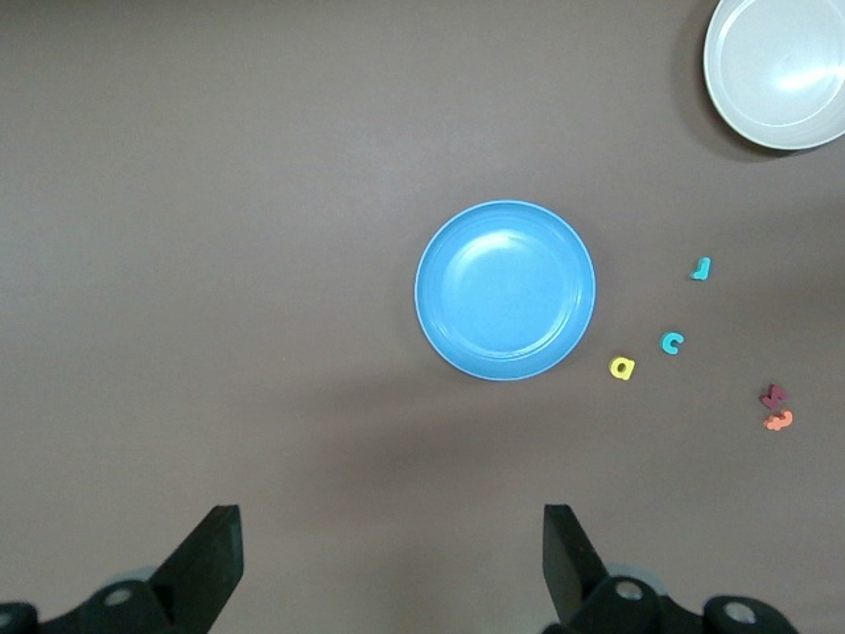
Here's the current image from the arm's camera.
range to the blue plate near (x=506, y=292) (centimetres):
57.5
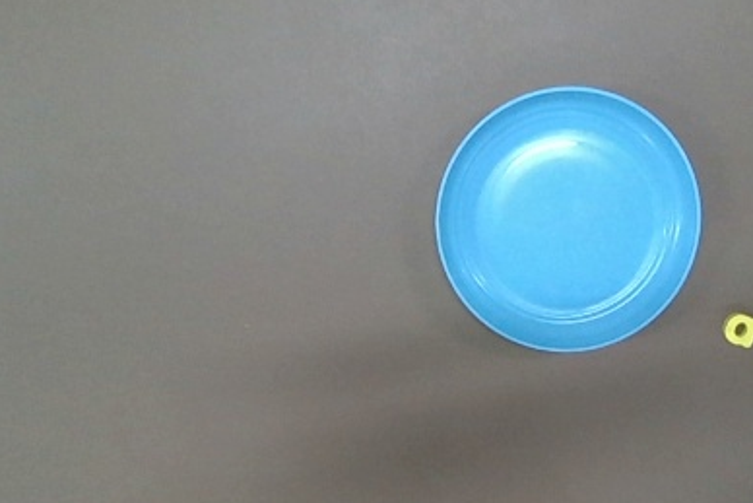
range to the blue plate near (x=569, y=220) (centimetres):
57.5
